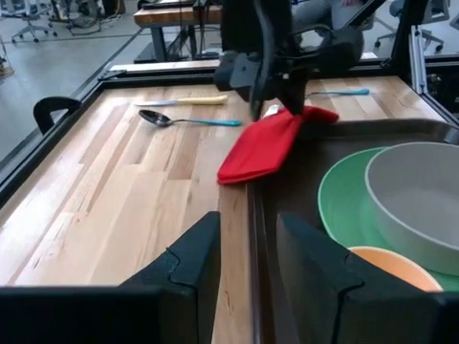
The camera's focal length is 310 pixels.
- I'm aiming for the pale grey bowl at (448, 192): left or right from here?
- right
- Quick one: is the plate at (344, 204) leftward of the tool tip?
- nope
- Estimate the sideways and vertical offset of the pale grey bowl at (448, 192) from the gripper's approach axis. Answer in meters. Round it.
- right 0.27 m, down 0.09 m
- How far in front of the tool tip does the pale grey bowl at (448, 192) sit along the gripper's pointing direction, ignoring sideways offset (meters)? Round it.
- 0.25 m
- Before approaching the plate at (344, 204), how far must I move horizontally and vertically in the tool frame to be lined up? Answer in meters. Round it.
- right 0.14 m, down 0.11 m
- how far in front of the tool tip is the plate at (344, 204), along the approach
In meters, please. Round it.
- 0.26 m
